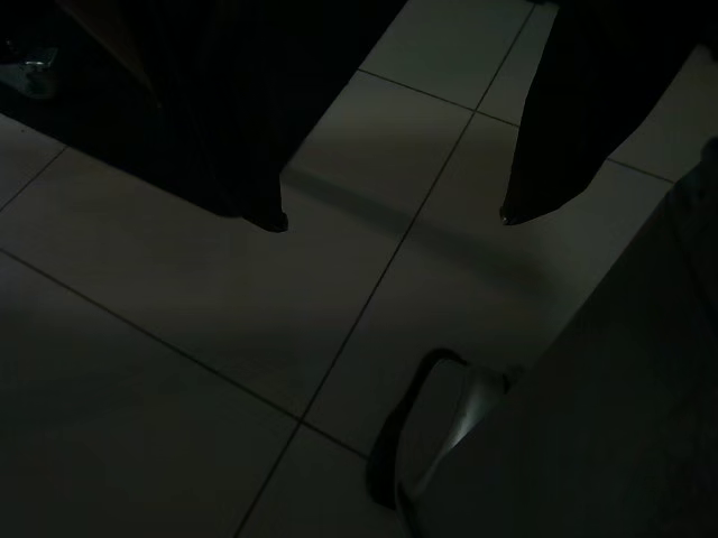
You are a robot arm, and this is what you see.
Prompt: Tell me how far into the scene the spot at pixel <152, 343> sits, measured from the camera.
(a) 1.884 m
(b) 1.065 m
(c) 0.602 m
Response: (c) 0.602 m

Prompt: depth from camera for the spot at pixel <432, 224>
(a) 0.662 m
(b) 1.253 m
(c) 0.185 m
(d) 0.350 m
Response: (a) 0.662 m

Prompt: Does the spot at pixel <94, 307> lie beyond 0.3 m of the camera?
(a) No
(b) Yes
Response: (b) Yes

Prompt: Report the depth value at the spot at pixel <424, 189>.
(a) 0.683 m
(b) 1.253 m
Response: (a) 0.683 m

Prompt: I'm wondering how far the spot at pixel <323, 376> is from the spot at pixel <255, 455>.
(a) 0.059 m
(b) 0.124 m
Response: (b) 0.124 m

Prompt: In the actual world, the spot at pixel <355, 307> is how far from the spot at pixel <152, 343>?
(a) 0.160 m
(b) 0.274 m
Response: (b) 0.274 m

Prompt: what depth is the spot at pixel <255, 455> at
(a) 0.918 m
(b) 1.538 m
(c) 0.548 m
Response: (c) 0.548 m

